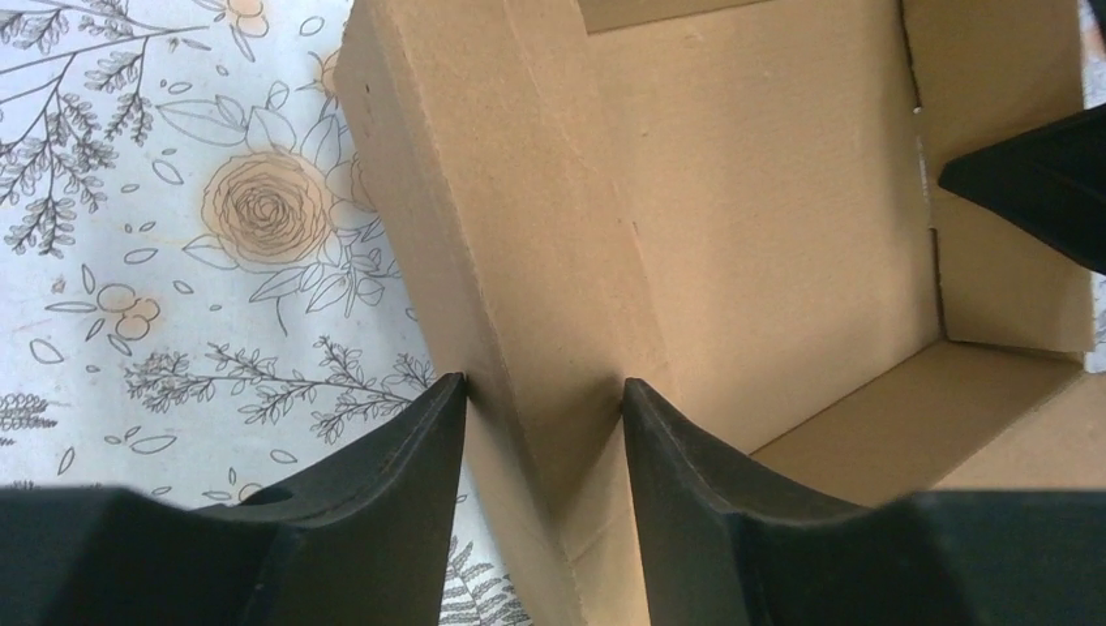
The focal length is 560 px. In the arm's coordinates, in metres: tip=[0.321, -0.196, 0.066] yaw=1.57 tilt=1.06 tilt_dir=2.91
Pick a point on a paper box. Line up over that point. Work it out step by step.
Paper box: pixel (673, 221)
Where the gripper would land: (548, 389)
Gap right in the picture ≈ 0.064 m
Gap up in the picture ≈ 0.064 m
Picture right, in the arm's axes = (cos(yaw), sin(yaw)) = (cos(1.57), sin(1.57)) = (0.001, 1.000)
Picture up, in the arm's axes = (-sin(yaw), cos(yaw)) = (-1.000, 0.001)
Move = gap right × picture right + gap up × picture up = 0.064 × (0.001, 1.000) + 0.064 × (-1.000, 0.001) = (-0.064, 0.064) m
Goal = tip + move = (0.321, -0.196) + (-0.064, 0.064) = (0.257, -0.132) m
Distance to move = √((-0.064)² + 0.064²) = 0.091 m
Lined up before the move (within 0.02 m)? 0.091 ≥ 0.02, so no
